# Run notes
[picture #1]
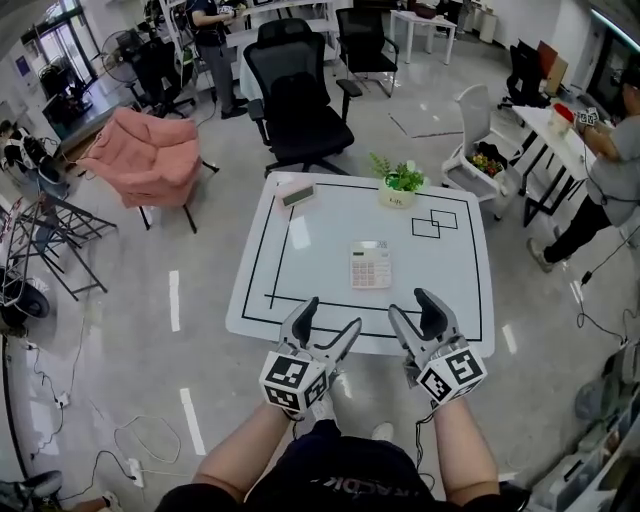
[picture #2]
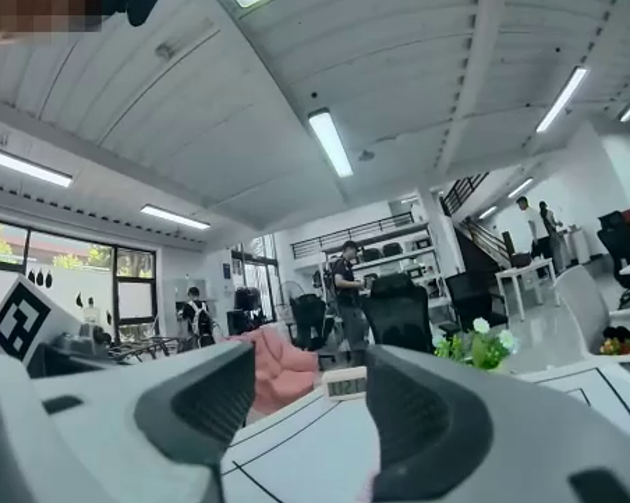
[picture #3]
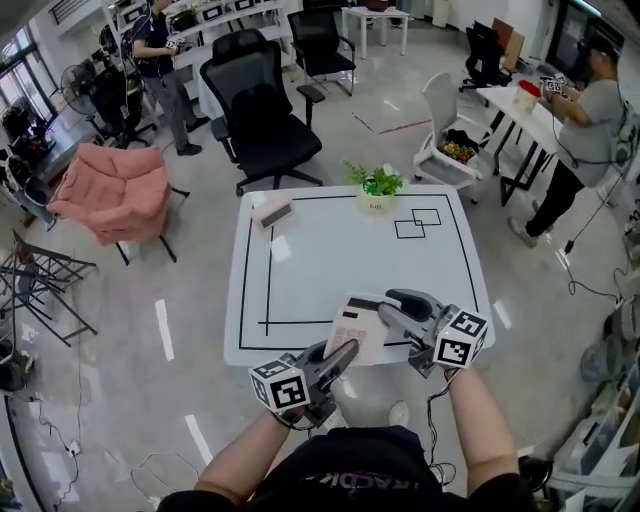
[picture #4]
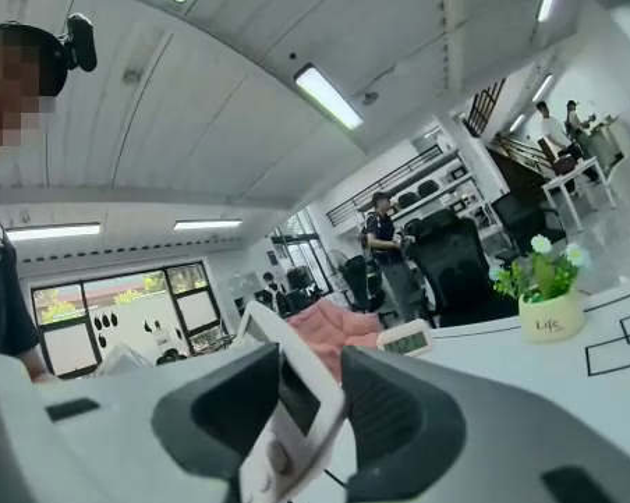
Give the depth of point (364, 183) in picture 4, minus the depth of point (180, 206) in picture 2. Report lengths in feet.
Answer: 5.0 ft
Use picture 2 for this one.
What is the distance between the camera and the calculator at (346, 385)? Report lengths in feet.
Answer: about 1.7 ft
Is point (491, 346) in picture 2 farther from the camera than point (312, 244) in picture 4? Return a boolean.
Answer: false
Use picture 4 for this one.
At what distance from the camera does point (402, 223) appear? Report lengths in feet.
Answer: about 10.2 ft
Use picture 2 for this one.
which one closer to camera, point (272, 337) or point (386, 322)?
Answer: point (386, 322)
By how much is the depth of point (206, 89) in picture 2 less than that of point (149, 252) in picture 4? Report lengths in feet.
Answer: 6.8 ft
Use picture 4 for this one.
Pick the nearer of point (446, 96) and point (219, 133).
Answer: point (219, 133)
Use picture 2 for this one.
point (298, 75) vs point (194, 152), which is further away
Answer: point (194, 152)
